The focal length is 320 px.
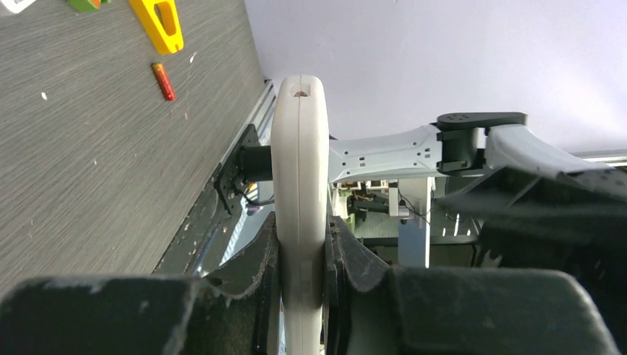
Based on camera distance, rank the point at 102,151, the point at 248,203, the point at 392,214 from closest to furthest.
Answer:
the point at 102,151, the point at 248,203, the point at 392,214

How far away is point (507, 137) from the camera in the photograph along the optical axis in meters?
0.443

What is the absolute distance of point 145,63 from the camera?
0.342 metres

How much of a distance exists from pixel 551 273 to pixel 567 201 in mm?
194

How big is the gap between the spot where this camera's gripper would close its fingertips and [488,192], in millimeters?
126

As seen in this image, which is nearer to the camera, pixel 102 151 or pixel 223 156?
pixel 102 151

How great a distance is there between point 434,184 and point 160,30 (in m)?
0.879

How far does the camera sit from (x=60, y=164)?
241 mm

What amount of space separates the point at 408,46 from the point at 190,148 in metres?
0.536

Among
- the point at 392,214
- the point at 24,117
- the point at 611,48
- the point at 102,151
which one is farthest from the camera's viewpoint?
the point at 392,214

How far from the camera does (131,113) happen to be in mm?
320

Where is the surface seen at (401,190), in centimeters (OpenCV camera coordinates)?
(29.8, 4.1, 108.7)

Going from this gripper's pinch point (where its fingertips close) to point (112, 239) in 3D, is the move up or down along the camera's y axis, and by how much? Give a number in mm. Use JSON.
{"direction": "down", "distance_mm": 37}

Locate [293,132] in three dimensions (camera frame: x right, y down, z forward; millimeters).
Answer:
(-5, -13, 87)

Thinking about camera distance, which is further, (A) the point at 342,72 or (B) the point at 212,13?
(A) the point at 342,72

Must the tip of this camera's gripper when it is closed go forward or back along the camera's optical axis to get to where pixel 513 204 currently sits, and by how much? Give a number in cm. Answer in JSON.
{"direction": "forward", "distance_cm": 4.2}

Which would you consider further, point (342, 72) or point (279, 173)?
point (342, 72)

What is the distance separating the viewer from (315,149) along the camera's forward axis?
8.8cm

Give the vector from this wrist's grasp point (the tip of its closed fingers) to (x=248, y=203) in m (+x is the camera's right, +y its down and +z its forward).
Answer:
(-0.116, 0.027, 0.440)

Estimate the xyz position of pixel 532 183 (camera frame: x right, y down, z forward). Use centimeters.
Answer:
(13.6, 0.3, 19.7)

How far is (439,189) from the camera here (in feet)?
3.335

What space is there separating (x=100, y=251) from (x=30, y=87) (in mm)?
137

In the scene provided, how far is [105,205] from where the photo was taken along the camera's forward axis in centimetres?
28.1

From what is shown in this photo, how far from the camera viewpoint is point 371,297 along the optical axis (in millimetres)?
43

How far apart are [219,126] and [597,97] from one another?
2.777 ft

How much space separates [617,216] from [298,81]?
0.569 ft

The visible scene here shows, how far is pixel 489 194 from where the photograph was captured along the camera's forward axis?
19.9cm
